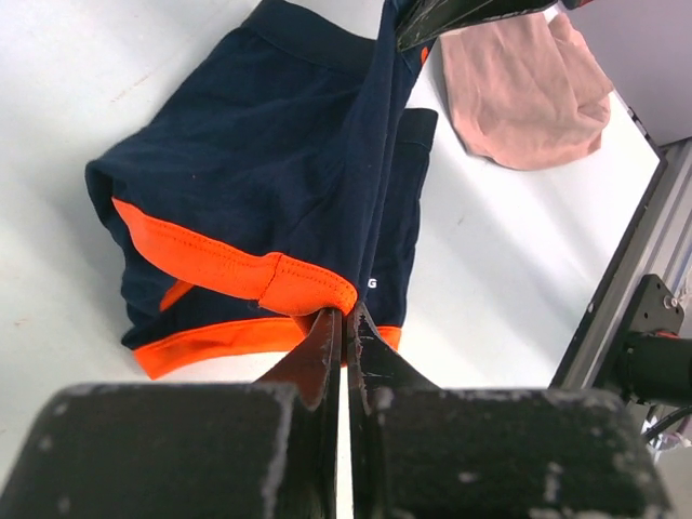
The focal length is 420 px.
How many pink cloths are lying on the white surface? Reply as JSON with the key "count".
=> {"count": 1}
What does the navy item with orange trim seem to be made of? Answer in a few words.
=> Soft fabric
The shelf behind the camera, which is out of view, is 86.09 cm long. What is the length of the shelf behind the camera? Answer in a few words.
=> 86.09 cm
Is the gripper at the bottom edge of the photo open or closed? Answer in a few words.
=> Closed, pinching the fabric
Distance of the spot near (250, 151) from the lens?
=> 26.3 cm.
